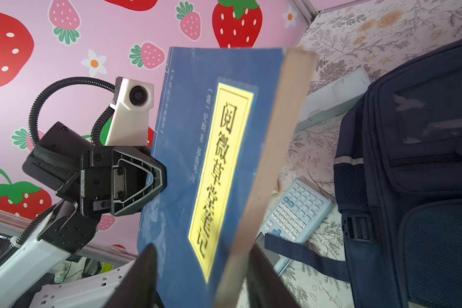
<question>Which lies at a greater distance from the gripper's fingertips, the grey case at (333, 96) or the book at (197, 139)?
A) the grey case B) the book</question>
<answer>A</answer>
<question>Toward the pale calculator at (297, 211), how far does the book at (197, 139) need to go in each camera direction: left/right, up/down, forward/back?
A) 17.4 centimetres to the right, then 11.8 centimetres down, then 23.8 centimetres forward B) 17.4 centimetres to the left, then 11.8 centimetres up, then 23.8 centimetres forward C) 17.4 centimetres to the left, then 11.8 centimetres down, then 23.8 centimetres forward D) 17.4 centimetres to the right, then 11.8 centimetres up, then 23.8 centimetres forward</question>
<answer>A</answer>
